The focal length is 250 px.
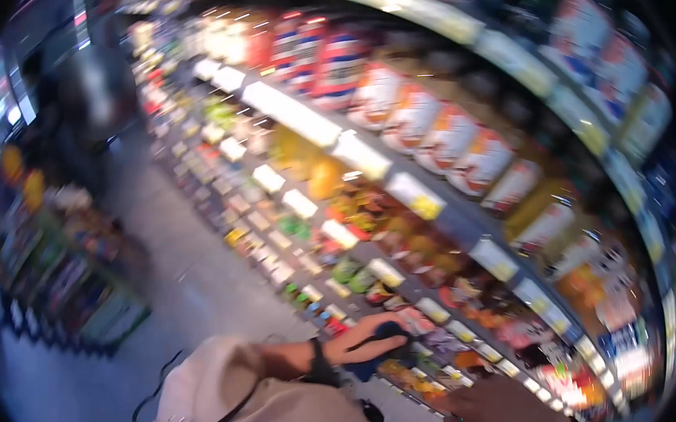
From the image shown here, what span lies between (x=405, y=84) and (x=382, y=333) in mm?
397

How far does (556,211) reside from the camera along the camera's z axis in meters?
0.248

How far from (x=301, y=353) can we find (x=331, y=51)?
500mm

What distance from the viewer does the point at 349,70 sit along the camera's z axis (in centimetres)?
35.6

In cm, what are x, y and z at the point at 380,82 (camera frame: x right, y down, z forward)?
(6.7, -19.9, 34.2)

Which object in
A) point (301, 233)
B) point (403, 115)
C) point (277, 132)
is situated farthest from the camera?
point (301, 233)

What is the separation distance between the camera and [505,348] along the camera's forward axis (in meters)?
0.466

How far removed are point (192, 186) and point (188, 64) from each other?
3.623ft

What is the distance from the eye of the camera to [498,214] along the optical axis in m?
0.367

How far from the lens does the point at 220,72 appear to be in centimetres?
48.8

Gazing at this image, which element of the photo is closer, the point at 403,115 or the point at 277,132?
the point at 403,115

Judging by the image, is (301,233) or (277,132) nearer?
(277,132)

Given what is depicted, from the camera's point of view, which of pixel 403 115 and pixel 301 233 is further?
pixel 301 233

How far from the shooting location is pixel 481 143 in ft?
1.015

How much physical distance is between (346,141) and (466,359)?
30.70 inches

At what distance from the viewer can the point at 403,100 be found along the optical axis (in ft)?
1.117

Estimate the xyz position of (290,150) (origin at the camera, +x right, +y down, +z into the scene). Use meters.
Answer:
(-0.121, -0.153, 0.608)

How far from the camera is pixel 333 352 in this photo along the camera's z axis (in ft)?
1.185

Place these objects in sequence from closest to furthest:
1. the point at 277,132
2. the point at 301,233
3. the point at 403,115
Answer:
the point at 403,115, the point at 277,132, the point at 301,233

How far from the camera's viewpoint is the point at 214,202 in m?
1.385

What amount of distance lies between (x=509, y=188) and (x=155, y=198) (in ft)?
6.673

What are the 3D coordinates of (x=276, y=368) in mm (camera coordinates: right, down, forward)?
(-98, 257, 336)

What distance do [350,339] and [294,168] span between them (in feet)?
1.431
